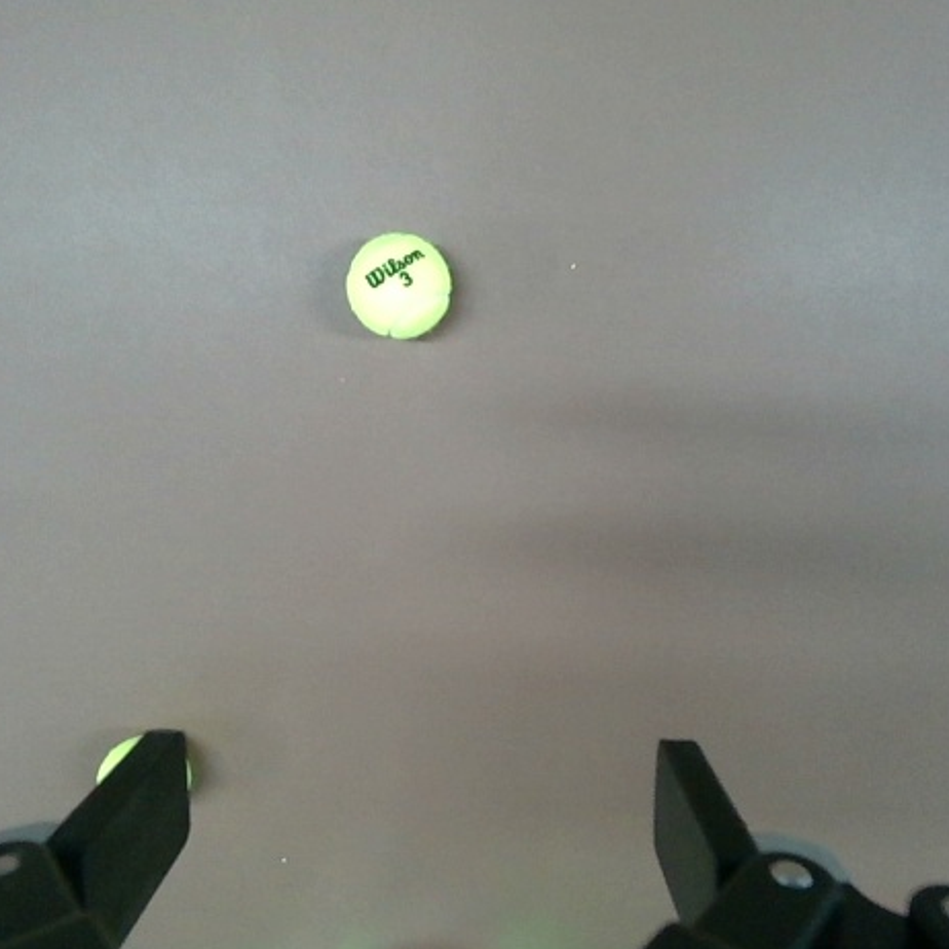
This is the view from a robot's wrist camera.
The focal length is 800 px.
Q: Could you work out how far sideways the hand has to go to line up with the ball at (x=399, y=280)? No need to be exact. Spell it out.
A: Four centimetres left
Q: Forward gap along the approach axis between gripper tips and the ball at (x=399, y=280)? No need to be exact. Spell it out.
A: Thirty-five centimetres
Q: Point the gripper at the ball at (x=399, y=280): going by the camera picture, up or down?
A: Up
